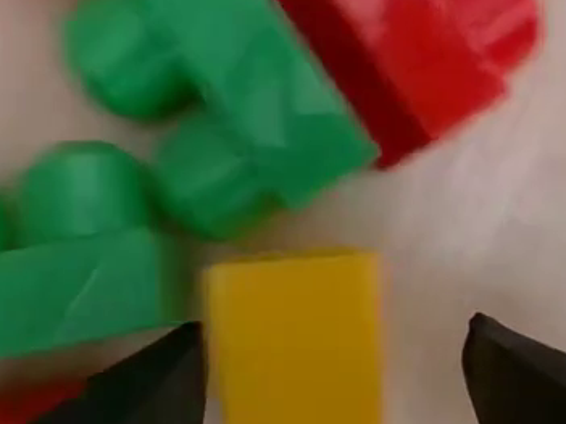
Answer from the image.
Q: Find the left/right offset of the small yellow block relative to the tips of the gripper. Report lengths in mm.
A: left 10
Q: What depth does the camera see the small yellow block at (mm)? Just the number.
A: 94
